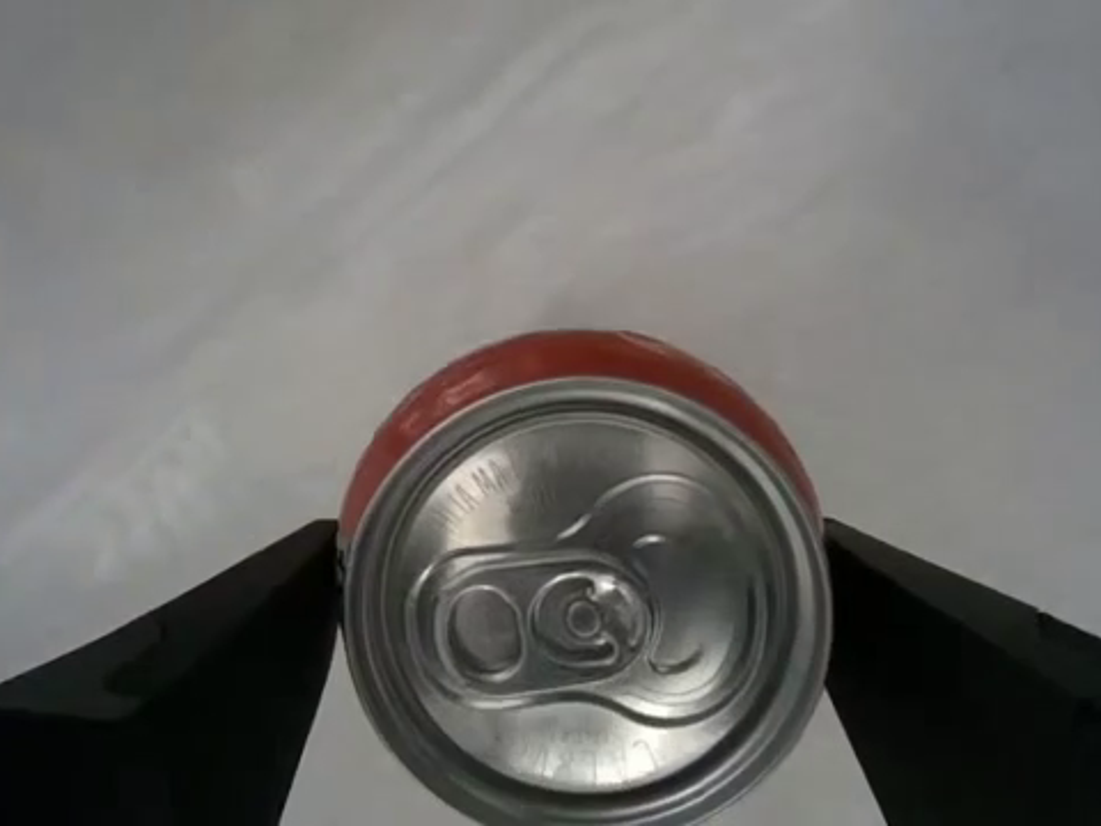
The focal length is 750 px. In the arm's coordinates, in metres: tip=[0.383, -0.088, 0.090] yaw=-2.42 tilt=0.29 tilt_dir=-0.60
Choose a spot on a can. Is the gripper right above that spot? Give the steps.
Can: pixel (588, 583)
Spot straight below the gripper: (559, 549)
Error right in the picture ≈ 0.003 m
Error up in the picture ≈ 0.001 m
Picture right, in the arm's axes = (cos(yaw), sin(yaw)) = (cos(-2.42), sin(-2.42)) = (-0.751, -0.661)
Picture up, in the arm's axes = (-sin(yaw), cos(yaw)) = (0.661, -0.751)
Move = error right * picture right + error up * picture up = 0.003 * (-0.751, -0.661) + 0.001 * (0.661, -0.751) = (-0.002, -0.003) m
Goal = tip + move = (0.383, -0.088) + (-0.002, -0.003) = (0.381, -0.091) m
Length of the move = sqrt((-0.002)^2 + (-0.003)^2) = 0.004 m
Lined up (within 0.02 m)? 0.004 < 0.02, so yes
